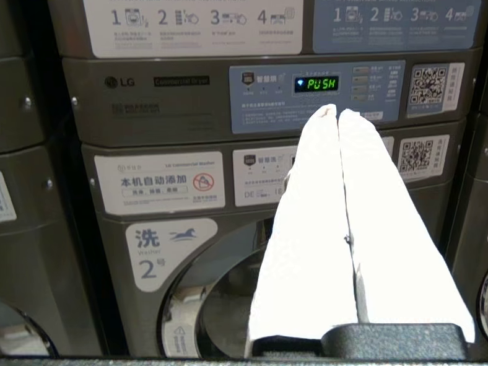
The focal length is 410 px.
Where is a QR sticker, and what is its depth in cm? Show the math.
Location: (427, 87)
Edges: (425, 104), (430, 66)
Size in the image = √((430 − 425)² + (104 − 66)²) = 38 px
Physical size ≈ 6.5 cm
Depth = focal length × physical size / size in the image = 410 × 6.5 / 38 = 70.1 cm
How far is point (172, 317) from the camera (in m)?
0.778
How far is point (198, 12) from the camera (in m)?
0.546
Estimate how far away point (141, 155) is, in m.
0.620
